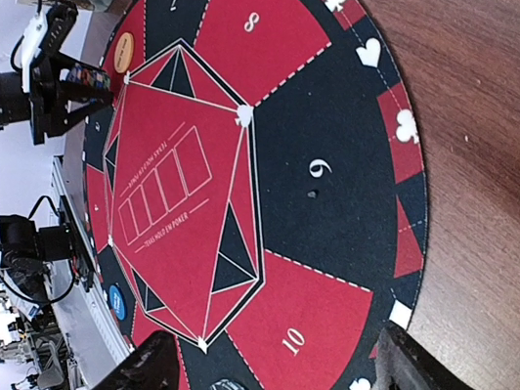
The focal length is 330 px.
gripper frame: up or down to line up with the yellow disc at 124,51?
up

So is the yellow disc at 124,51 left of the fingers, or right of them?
left

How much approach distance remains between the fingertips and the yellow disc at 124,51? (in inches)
around 11.9 inches

